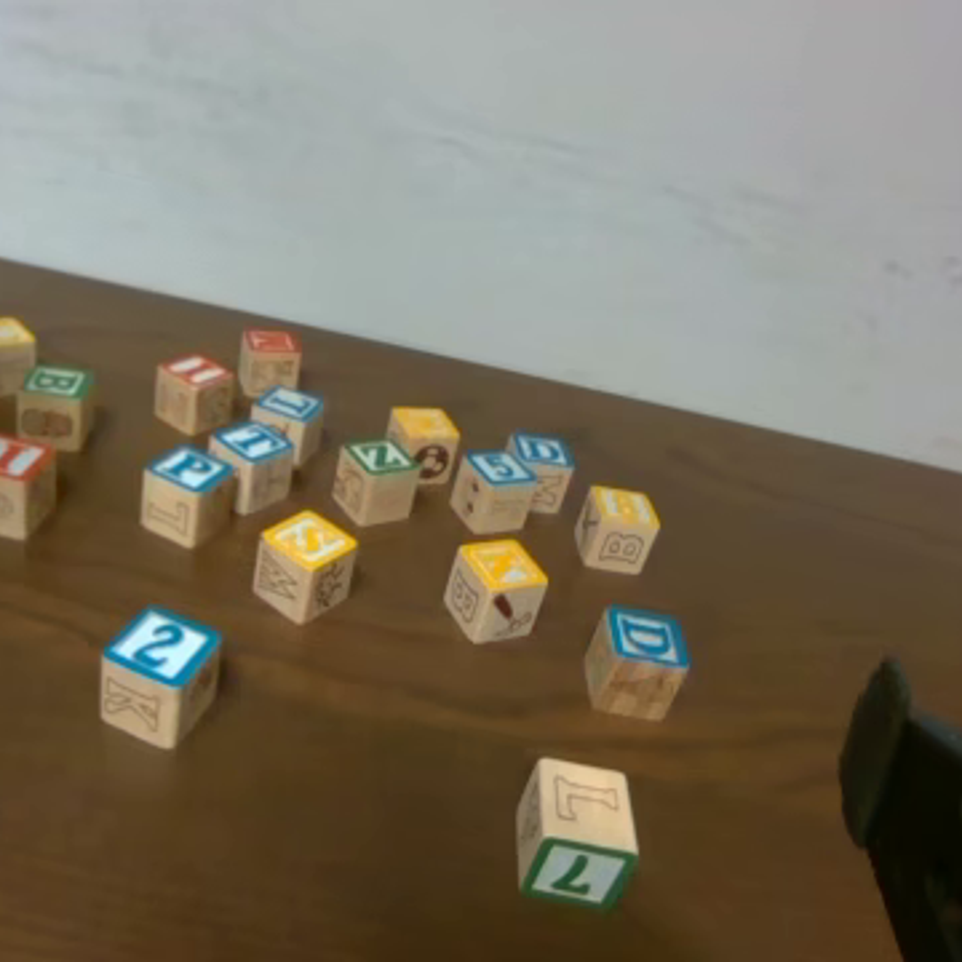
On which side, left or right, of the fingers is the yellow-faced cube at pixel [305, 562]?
Left
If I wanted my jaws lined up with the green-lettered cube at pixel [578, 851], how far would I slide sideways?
53 mm to the right
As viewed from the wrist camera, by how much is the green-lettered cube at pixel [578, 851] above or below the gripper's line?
139 mm down
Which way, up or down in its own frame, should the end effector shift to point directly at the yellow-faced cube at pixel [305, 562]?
Down
